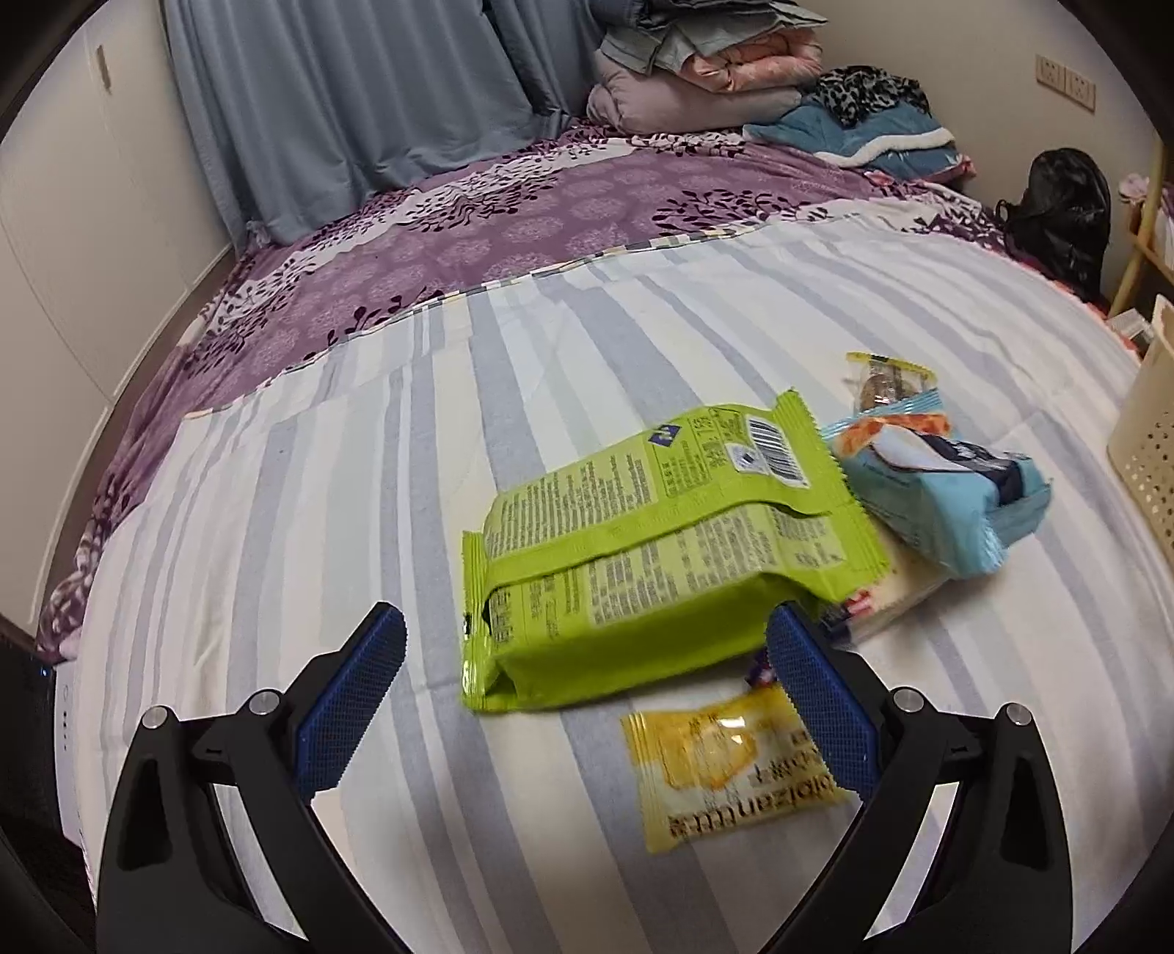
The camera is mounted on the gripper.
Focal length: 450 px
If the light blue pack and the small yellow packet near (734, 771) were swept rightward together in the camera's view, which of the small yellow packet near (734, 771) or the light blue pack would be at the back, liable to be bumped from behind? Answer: the small yellow packet
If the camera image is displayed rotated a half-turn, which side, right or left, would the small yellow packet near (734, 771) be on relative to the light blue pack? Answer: right
